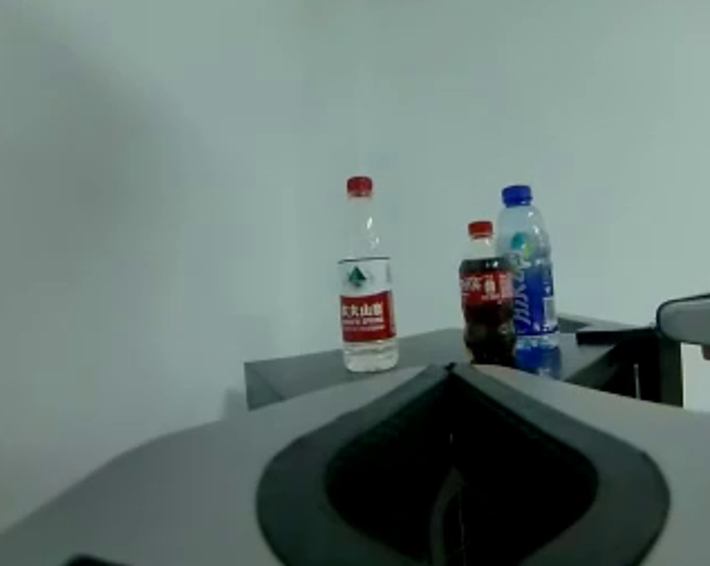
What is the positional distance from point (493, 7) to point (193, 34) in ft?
2.801

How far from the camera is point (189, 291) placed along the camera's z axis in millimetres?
445

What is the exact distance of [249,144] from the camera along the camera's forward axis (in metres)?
0.566

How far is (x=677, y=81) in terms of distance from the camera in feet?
2.021

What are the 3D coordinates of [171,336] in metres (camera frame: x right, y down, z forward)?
(-0.219, 0.070, 0.411)

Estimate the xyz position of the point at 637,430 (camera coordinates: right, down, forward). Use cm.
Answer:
(6.0, 3.8, 6.1)

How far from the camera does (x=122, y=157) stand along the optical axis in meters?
0.316

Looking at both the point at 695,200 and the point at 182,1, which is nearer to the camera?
the point at 182,1

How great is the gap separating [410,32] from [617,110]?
647mm

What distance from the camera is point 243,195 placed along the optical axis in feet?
1.844

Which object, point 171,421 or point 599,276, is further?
point 599,276

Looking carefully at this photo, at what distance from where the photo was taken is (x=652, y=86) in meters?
0.638

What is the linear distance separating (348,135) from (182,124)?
1.457ft

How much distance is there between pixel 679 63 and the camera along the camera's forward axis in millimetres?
605

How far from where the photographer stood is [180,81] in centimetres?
37.8

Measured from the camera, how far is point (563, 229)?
0.729m

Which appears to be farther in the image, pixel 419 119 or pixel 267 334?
pixel 419 119

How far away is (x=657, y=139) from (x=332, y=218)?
937 millimetres

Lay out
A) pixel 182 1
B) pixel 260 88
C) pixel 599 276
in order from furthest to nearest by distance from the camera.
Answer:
pixel 599 276 → pixel 260 88 → pixel 182 1

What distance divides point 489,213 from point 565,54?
0.549 m

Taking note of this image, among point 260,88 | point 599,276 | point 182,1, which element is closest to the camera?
point 182,1

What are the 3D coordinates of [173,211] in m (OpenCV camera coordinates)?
(-0.226, -0.078, 0.406)

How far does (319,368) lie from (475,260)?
228mm
